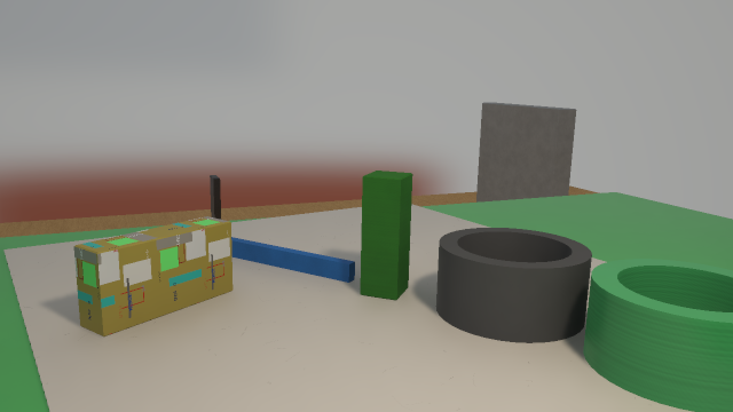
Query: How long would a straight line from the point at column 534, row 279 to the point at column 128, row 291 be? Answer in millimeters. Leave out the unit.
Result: 249
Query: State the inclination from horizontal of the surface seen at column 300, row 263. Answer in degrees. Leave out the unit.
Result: 90
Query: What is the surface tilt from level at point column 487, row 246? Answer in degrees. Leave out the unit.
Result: 90
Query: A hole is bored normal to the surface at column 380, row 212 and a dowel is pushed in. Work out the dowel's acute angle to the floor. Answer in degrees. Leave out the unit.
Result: 0
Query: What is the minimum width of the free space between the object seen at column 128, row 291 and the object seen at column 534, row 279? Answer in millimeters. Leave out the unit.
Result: 150
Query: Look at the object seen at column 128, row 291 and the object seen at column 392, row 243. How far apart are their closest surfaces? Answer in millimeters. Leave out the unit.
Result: 95
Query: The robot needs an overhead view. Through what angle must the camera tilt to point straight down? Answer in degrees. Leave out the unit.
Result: 78
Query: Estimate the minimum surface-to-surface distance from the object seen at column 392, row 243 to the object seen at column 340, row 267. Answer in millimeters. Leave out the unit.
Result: 17
